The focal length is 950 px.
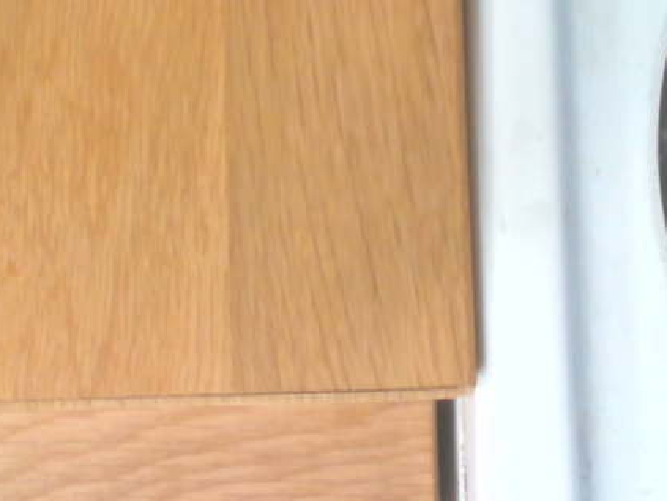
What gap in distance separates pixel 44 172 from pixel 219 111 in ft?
0.157

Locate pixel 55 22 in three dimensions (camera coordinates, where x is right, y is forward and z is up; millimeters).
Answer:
(-72, 244, 59)

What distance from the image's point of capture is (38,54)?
9.61 inches

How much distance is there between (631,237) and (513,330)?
3.9 centimetres

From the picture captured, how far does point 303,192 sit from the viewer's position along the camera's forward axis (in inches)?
9.64

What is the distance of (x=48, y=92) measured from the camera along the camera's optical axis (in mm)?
244

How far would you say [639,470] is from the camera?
252 mm

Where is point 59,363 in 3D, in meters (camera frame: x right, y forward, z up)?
(-0.070, 0.245, -0.029)

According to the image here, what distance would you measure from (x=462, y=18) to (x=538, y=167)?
4.4 centimetres

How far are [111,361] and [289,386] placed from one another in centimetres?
4.6

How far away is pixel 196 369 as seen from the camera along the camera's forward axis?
245 millimetres

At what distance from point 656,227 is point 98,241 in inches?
5.65

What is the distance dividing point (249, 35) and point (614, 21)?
94 mm

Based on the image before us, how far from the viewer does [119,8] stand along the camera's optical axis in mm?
244

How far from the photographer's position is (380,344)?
0.809ft

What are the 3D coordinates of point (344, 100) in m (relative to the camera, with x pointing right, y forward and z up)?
(0.003, 0.245, 0.039)

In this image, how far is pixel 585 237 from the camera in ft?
0.821

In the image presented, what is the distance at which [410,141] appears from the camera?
246 millimetres
